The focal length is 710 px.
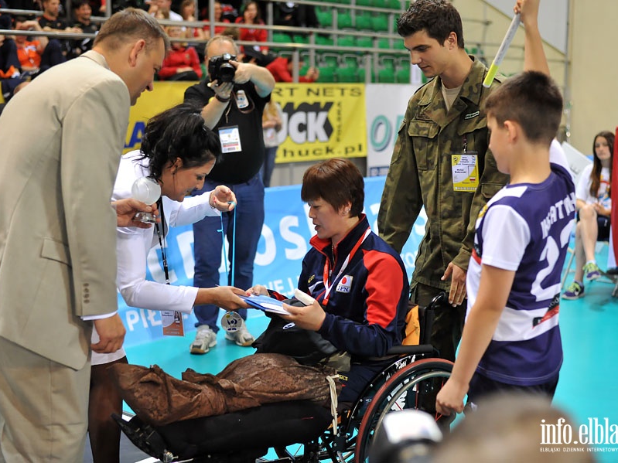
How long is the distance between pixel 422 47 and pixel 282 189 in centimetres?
315

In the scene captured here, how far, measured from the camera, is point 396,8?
11.7 m

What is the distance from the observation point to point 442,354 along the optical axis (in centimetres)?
283

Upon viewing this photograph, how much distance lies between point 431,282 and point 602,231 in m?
4.18

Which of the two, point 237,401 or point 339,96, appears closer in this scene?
point 237,401

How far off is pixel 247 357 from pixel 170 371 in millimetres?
1981

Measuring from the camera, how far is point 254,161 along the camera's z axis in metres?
4.45

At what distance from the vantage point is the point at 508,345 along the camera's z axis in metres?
1.85

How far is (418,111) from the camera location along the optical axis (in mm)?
2793

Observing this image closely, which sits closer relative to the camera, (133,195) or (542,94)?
(542,94)

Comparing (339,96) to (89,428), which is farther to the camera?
(339,96)

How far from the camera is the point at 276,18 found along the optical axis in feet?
32.4

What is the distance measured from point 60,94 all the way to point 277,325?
3.35ft

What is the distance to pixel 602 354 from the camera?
15.0 ft

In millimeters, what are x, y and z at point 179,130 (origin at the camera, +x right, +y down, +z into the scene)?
(-422, -331, 2334)

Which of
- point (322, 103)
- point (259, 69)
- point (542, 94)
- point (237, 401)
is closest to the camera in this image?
point (542, 94)

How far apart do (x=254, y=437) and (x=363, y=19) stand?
9860 mm

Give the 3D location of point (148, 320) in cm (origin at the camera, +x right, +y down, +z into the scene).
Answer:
(-106, 59, 471)

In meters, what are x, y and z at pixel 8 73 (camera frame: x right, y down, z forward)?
(-2.87, -1.51, 6.82)

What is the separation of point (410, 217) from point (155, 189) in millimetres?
1090

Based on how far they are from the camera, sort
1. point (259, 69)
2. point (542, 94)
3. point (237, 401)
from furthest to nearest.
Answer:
point (259, 69) > point (237, 401) > point (542, 94)

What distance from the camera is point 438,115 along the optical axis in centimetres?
270

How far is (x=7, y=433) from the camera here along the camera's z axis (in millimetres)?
1944
